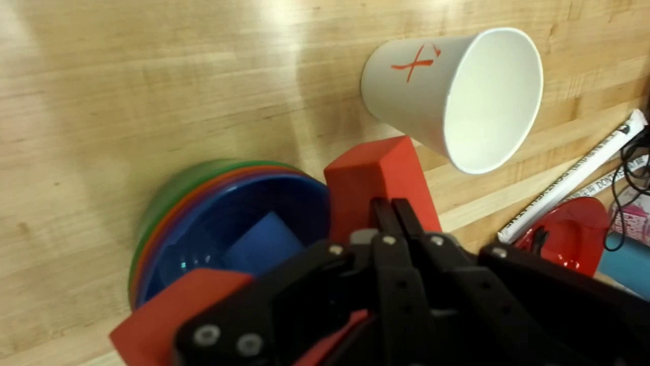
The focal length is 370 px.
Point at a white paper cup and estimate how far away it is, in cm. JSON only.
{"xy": [452, 87], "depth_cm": 17.9}
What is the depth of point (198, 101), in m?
0.210
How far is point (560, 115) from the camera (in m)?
0.395
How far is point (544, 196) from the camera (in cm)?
43.2
